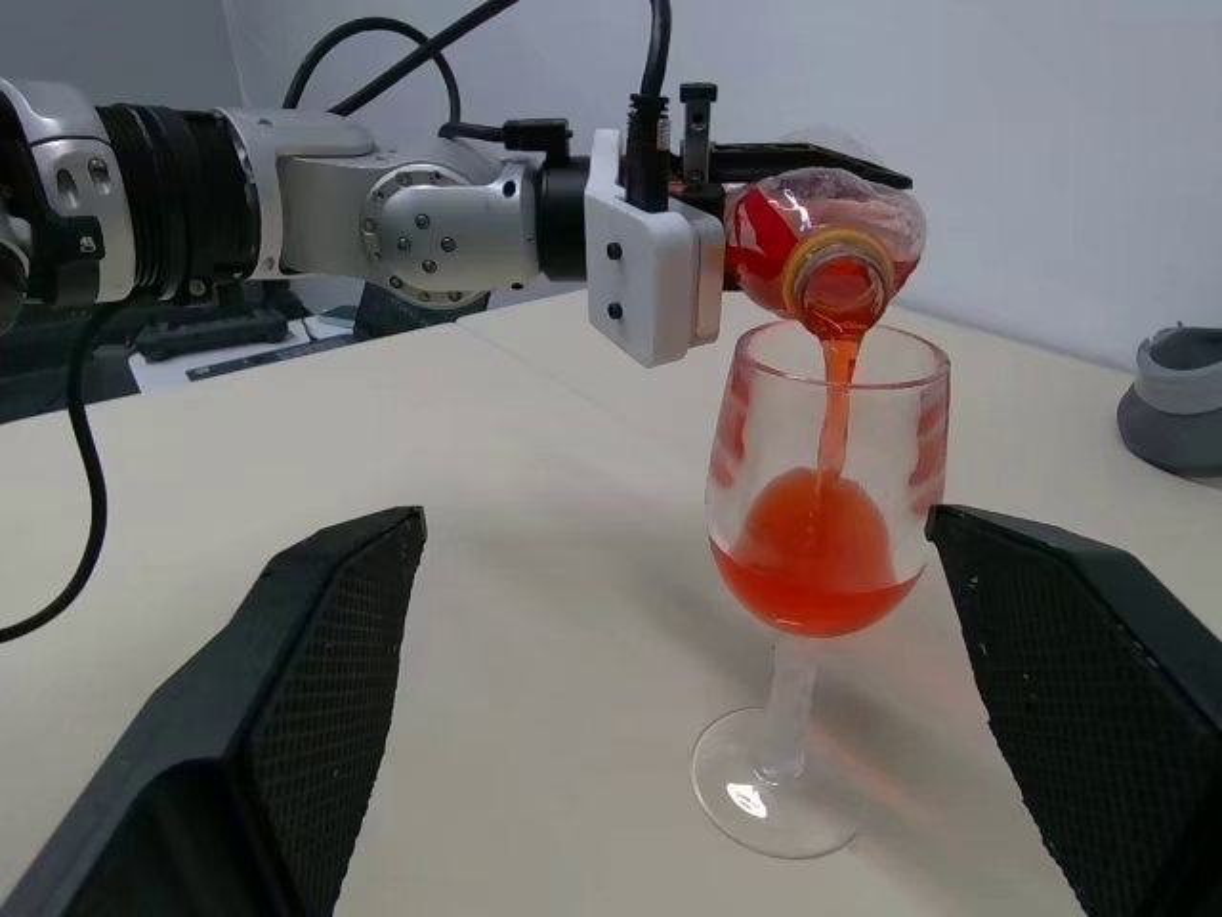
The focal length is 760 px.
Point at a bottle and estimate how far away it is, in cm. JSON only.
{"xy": [825, 243], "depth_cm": 21.5}
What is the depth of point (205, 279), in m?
0.264
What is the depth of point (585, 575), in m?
0.404
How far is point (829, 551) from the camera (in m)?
0.208
